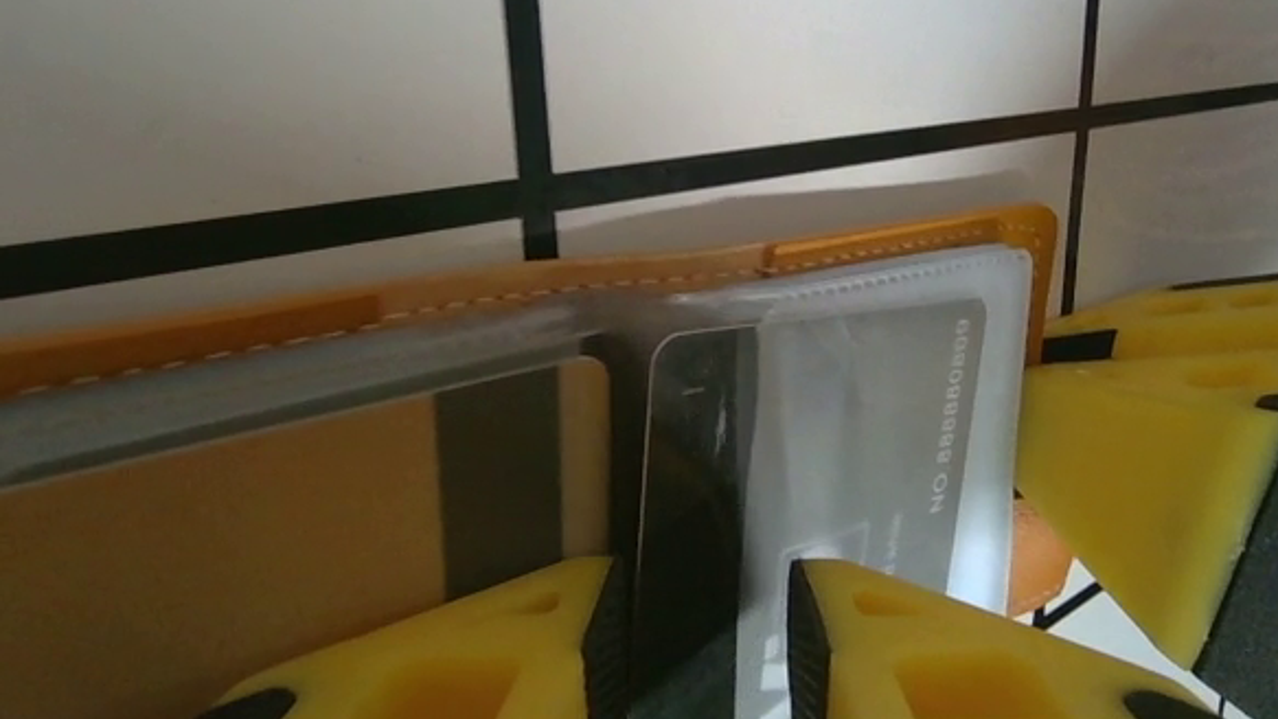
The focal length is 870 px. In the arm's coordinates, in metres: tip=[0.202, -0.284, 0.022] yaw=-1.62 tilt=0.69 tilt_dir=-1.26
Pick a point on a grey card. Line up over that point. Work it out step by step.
Grey card: at (823, 452)
Spot straight below the gripper: (701, 590)
Offset right in the picture ≈ 0.018 m
Offset up in the picture ≈ 0.012 m
Picture right, in the arm's axes = (cos(yaw), sin(yaw)) = (cos(-1.62), sin(-1.62)) = (-0.049, -0.999)
Picture up, in the arm's axes = (-sin(yaw), cos(yaw)) = (0.999, -0.049)
Move = offset right × picture right + offset up × picture up = 0.018 × (-0.049, -0.999) + 0.012 × (0.999, -0.049) = (0.011, -0.019) m
Target = tip + move = (0.202, -0.284) + (0.011, -0.019) = (0.213, -0.303) m
Distance to move = √(0.011² + (-0.019)²) = 0.022 m
Lined up to begin with (within 0.02 m)? 0.022 ≥ 0.02, so no
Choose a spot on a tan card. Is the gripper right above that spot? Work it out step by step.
Tan card: at (264, 518)
Spot straight below the gripper: (701, 590)
Offset right in the picture ≈ -0.041 m
Offset up in the picture ≈ 0.020 m
Picture right, in the arm's axes = (cos(yaw), sin(yaw)) = (cos(-1.62), sin(-1.62)) = (-0.049, -0.999)
Picture up, in the arm's axes = (-sin(yaw), cos(yaw)) = (0.999, -0.049)
Move = offset right × picture right + offset up × picture up = -0.041 × (-0.049, -0.999) + 0.020 × (0.999, -0.049) = (0.022, 0.040) m
Target = tip + move = (0.202, -0.284) + (0.022, 0.040) = (0.224, -0.244) m
Distance to move = √(0.022² + 0.040²) = 0.046 m
Lined up (within 0.02 m)? 0.046 ≥ 0.02, so no
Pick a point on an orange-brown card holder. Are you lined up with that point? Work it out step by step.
Orange-brown card holder: at (899, 237)
Spot straight below the gripper: (701, 590)
Offset right in the picture ≈ 0.042 m
Offset up in the picture ≈ 0.033 m
Picture right, in the arm's axes = (cos(yaw), sin(yaw)) = (cos(-1.62), sin(-1.62)) = (-0.049, -0.999)
Picture up, in the arm's axes = (-sin(yaw), cos(yaw)) = (0.999, -0.049)
Move = offset right × picture right + offset up × picture up = 0.042 × (-0.049, -0.999) + 0.033 × (0.999, -0.049) = (0.031, -0.044) m
Target = tip + move = (0.202, -0.284) + (0.031, -0.044) = (0.233, -0.328) m
Distance to move = √(0.031² + (-0.044)²) = 0.054 m
Lined up (within 0.02 m)? 0.054 ≥ 0.02, so no
